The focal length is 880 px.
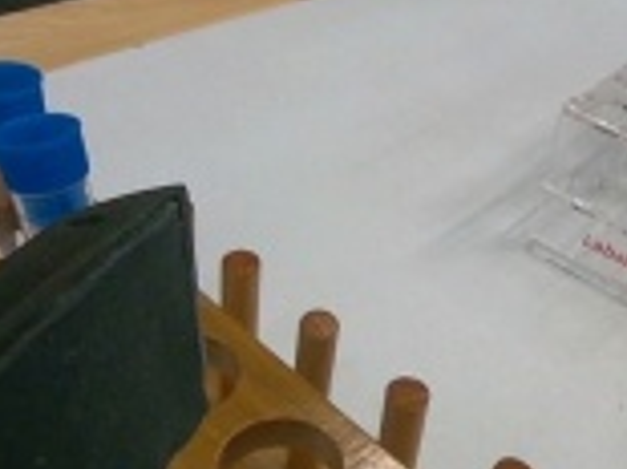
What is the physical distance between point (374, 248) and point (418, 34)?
19.7cm

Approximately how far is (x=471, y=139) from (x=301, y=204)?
98 mm

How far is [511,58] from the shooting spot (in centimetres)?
49.2

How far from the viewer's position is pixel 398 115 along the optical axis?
43.8 centimetres

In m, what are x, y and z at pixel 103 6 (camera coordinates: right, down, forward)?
(-0.118, -0.133, 0.546)

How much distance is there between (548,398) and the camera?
11.74 inches

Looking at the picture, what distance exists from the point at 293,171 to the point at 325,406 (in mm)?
218

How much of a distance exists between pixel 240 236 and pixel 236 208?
0.018 m

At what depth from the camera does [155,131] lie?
1.352ft

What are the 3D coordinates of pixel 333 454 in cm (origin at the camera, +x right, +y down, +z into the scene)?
(0.5, 4.3, 17.8)

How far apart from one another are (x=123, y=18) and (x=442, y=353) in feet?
1.038

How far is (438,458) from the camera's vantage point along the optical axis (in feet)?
0.915

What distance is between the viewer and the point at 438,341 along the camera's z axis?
0.318 metres

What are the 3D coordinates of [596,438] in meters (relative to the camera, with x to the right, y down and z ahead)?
(0.094, 0.069, 0.285)

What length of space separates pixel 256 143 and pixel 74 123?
0.222m

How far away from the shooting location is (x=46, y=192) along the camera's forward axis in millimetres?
188

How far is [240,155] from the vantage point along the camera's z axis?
40.3 cm

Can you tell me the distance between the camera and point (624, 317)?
33.0cm
